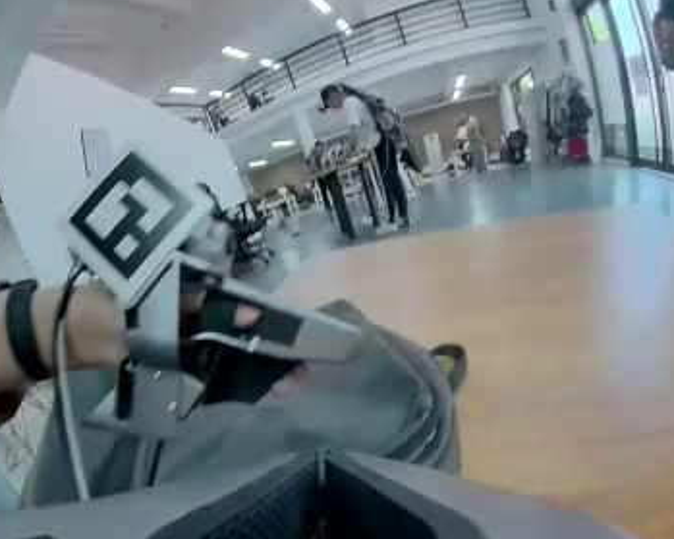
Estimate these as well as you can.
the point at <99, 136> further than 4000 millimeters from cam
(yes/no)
No.
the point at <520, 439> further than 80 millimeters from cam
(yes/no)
Yes.
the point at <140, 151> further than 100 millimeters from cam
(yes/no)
Yes.
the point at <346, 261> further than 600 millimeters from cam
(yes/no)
Yes.
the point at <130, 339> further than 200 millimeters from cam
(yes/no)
No.
